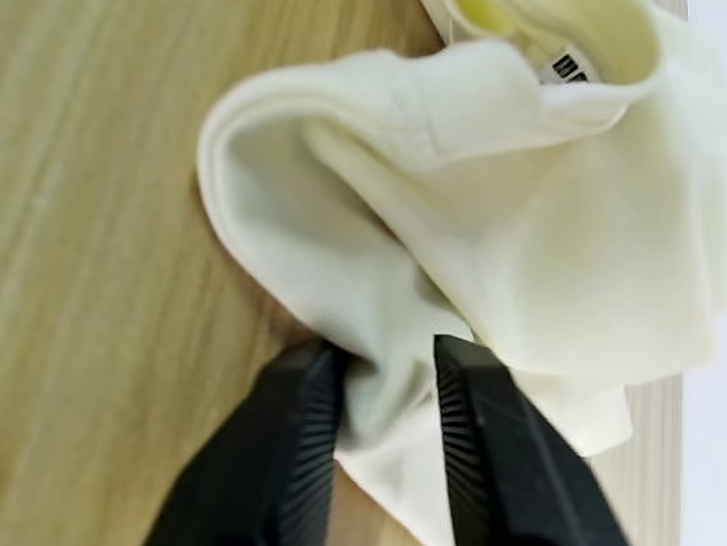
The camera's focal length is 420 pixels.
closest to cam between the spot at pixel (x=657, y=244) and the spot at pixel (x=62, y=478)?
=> The spot at pixel (x=62, y=478).
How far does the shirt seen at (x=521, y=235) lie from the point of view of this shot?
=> 4.8 in.
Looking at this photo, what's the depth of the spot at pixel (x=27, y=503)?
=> 2.6 in.
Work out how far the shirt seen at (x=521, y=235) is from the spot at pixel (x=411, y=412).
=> 2.4 in.
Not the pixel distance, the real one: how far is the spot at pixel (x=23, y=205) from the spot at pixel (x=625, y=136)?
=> 5.6 in.
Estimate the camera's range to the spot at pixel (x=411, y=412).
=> 3.7 in.
